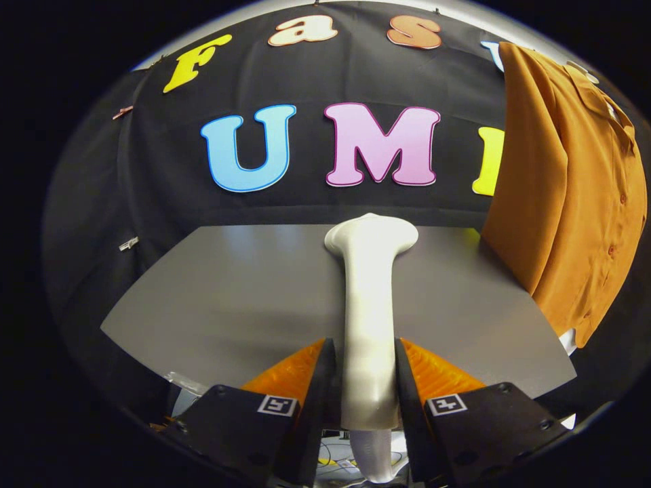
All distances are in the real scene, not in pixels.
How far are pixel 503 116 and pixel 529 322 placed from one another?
2.700 ft

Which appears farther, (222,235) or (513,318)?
(222,235)

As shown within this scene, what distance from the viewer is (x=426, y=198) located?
0.66 m

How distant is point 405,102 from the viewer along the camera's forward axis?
51.0cm

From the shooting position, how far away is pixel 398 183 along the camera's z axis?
2.122 ft

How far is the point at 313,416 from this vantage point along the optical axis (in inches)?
2.35

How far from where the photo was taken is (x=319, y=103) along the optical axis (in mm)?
538

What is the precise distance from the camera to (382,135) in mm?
570

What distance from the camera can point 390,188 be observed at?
25.92 inches

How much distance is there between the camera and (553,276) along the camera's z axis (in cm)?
14.4

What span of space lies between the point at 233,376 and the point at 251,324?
2.49 inches

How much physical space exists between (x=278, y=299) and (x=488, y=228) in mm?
297

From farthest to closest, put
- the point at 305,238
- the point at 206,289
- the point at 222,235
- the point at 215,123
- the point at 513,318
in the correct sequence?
the point at 215,123 > the point at 222,235 > the point at 305,238 > the point at 206,289 > the point at 513,318

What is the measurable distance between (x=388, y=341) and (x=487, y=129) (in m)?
0.82

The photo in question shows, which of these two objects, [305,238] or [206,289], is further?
[305,238]

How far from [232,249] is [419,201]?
589mm

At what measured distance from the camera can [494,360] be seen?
0.11 metres

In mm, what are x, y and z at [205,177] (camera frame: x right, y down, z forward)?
(-424, -258, 653)

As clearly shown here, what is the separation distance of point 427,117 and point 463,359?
70.9 centimetres

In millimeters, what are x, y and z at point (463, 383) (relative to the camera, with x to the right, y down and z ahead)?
(61, 76, 68)

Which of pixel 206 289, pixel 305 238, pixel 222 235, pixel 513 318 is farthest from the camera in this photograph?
pixel 222 235

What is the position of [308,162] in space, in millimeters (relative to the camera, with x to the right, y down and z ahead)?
(-59, -284, 637)

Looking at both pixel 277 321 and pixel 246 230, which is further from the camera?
pixel 246 230
